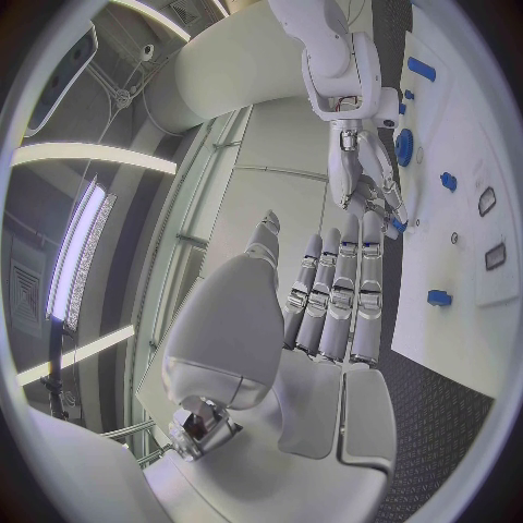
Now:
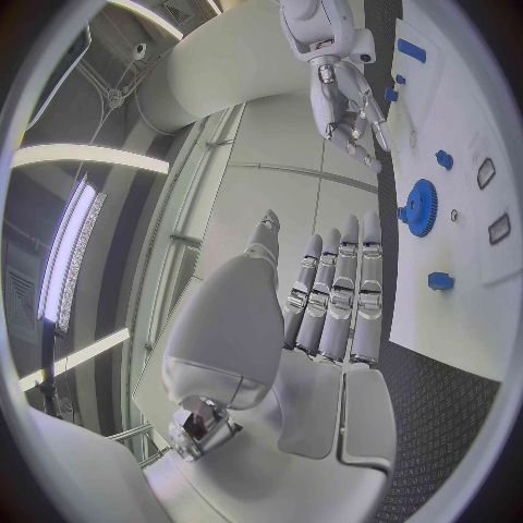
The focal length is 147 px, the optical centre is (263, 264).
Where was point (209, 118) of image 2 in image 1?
[216, 120]
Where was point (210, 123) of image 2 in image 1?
[217, 125]
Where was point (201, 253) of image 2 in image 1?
[207, 253]
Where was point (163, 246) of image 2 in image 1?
[170, 246]
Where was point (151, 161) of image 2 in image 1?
[158, 161]
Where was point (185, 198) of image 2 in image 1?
[192, 199]
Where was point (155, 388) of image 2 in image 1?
[159, 385]
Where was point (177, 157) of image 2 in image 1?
[184, 157]
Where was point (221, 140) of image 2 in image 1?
[228, 141]
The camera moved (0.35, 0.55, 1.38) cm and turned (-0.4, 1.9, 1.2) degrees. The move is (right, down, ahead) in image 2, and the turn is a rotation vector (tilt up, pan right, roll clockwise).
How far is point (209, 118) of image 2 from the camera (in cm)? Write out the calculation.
Same point in image 1: (216, 120)
Lens distortion: too large to triangulate
Estimated depth: about 184.3 cm
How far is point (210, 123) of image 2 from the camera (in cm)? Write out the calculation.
Same point in image 1: (217, 125)
Lens distortion: too large to triangulate
Estimated depth: about 191.8 cm
